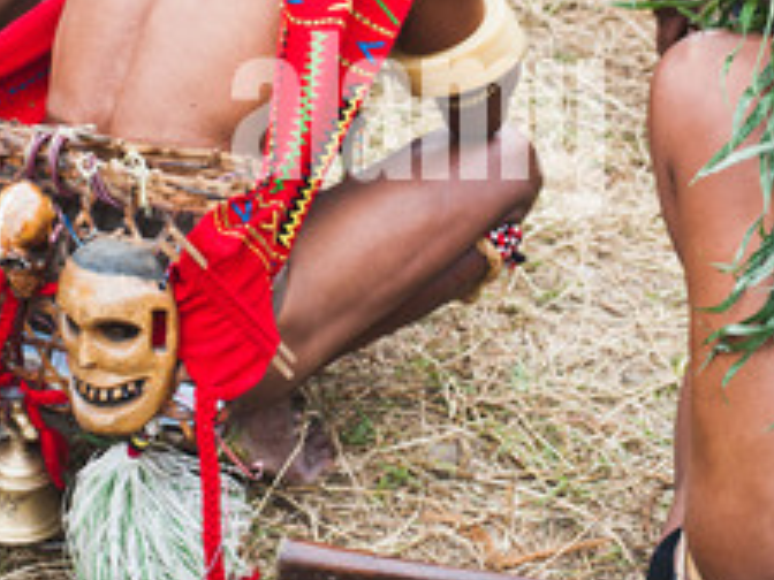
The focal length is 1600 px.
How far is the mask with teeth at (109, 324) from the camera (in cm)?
233.6
